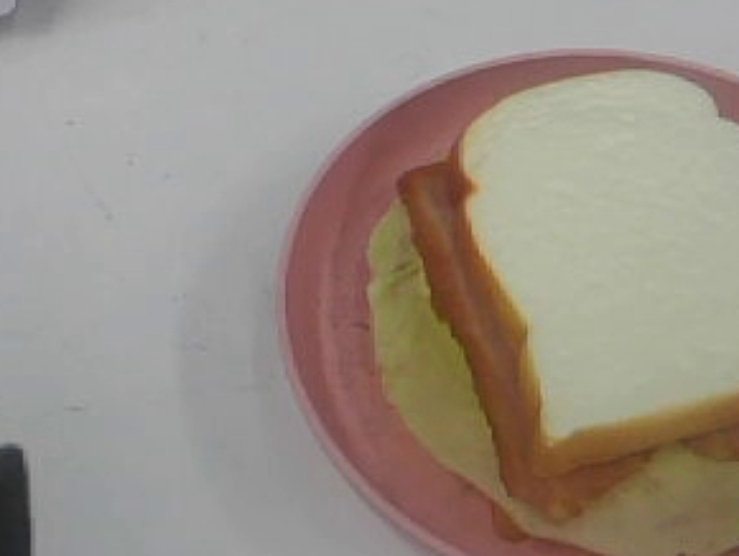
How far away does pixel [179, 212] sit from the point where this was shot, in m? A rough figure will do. 0.47 meters
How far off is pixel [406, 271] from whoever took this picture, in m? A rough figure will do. 0.42 meters
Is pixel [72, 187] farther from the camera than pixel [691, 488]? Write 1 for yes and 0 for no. 1
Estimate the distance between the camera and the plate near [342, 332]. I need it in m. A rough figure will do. 0.42 meters
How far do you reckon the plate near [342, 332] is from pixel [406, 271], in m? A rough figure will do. 0.03 meters
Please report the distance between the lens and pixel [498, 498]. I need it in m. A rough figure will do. 0.37 meters
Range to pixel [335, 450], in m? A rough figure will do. 0.38 meters
